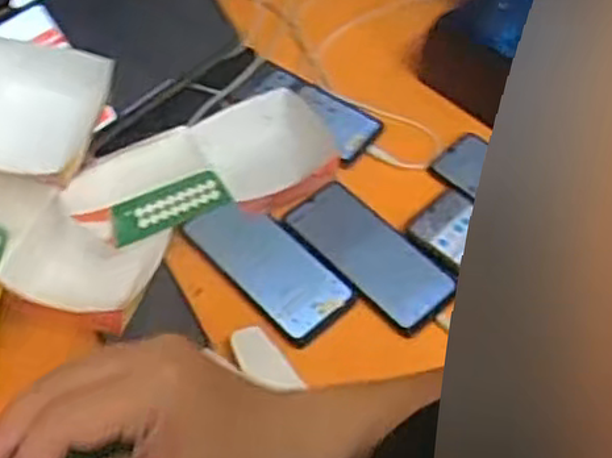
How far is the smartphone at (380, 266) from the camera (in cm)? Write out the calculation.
Opposite edges: (307, 200), (434, 315)
Actual size across the line of sight ≈ 15.7 cm
Size in the image = √((434 - 307)² + (315 - 200)²) = 171 px
Focal length ≈ 830 px
Depth = focal length · actual size / size in the image = 830 · 15.7 / 171 = 76.2 cm
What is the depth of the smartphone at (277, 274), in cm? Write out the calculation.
Opposite edges: (212, 210), (330, 324)
Actual size across the line of sight ≈ 14.7 cm
Size in the image = √((330 - 212)² + (324 - 210)²) = 164 px
Depth = focal length · actual size / size in the image = 830 · 14.7 / 164 = 74.4 cm
